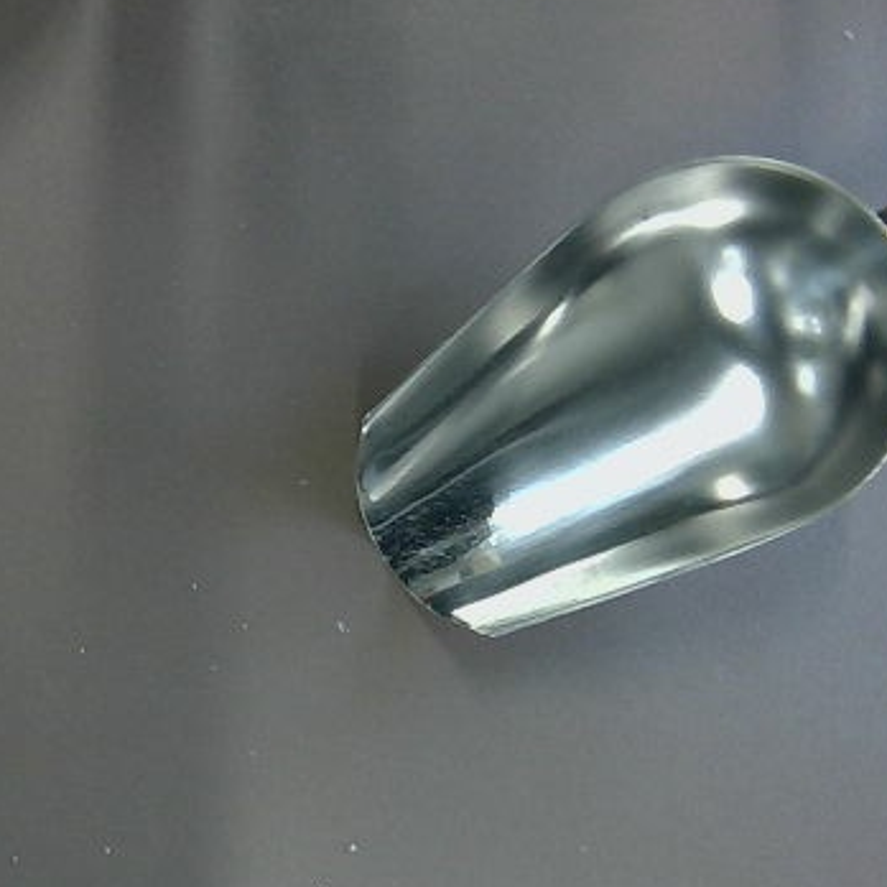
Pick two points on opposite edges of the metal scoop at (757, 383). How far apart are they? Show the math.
Physical span ≈ 9.5 cm
Endpoints: (665, 175), (816, 515)
Span in pixels = √((816 - 665)² + (515 - 175)²) = 372 px
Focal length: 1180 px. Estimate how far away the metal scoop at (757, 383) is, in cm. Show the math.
Depth = focal length · physical span / span in pixels = 1180 · 9.5 / 372 = 30.1 cm
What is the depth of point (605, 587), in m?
0.311
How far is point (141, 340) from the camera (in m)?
0.345
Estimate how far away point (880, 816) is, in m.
0.331
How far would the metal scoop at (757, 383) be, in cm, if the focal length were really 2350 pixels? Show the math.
Depth = focal length · physical span / span in pixels = 2350 · 9.5 / 372 = 60.0 cm
